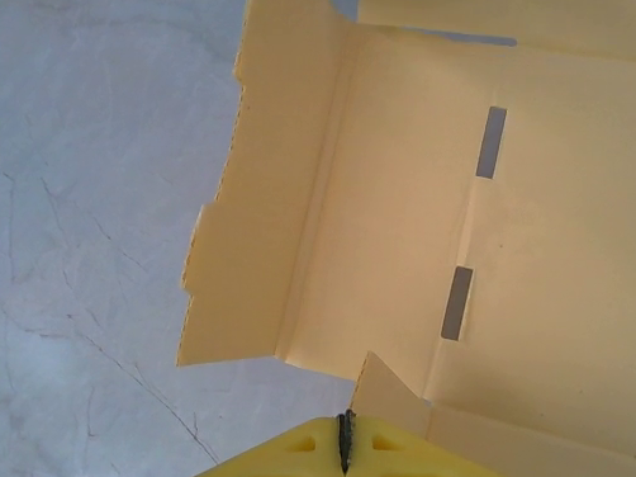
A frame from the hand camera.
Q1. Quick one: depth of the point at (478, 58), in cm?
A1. Roughly 14.0 centimeters from the viewpoint.

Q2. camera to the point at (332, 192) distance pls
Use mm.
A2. Estimated at 143 millimeters.

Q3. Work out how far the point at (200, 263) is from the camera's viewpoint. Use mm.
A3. Estimated at 103 millimeters.

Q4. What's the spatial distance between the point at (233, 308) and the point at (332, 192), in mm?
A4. Around 46 millimeters, point to point.

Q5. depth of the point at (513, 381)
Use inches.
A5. 4.9 inches.

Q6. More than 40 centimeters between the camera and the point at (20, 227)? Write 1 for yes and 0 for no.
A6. 0

